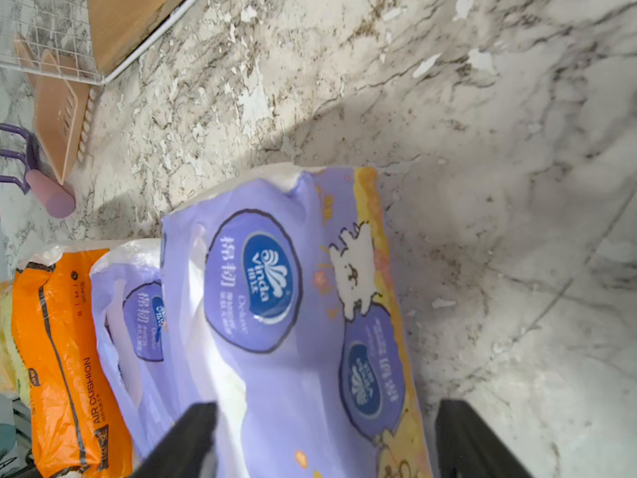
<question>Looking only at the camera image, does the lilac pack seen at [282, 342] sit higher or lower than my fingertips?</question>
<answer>higher</answer>
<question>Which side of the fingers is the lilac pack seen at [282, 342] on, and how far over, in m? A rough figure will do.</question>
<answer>left 0.01 m</answer>
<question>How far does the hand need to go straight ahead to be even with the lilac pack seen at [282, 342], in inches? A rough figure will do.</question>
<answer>approx. 1 in</answer>
